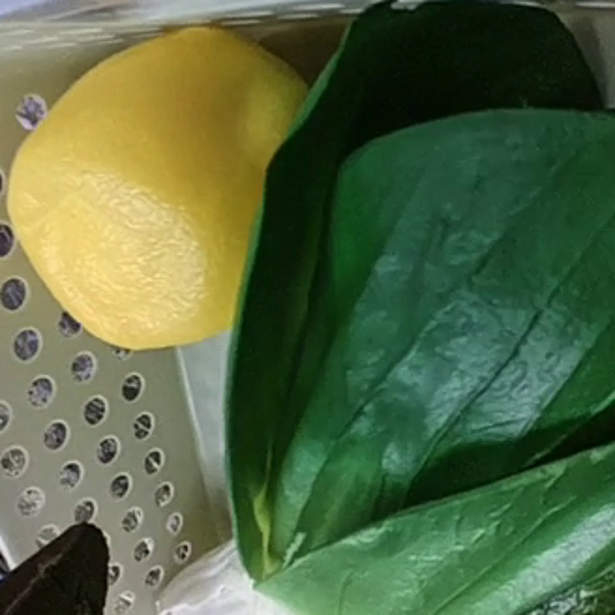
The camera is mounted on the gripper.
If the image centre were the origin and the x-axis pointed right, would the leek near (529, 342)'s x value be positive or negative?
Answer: Positive
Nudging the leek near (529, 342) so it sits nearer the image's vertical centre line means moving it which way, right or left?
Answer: Left
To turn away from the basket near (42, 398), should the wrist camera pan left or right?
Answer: Right
